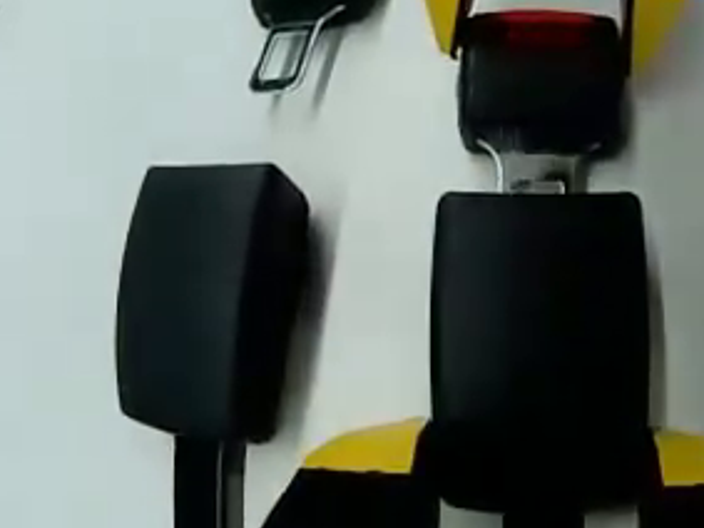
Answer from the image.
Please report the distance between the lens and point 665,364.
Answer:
roughly 0.124 m
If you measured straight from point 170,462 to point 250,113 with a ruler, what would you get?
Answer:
roughly 0.128 m
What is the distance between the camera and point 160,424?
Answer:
roughly 0.142 m
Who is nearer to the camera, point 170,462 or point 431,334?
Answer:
point 431,334
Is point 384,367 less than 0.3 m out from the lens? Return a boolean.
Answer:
true
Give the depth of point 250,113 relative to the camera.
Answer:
roughly 0.197 m
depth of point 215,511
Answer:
roughly 0.139 m
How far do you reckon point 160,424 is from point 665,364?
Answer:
roughly 0.143 m
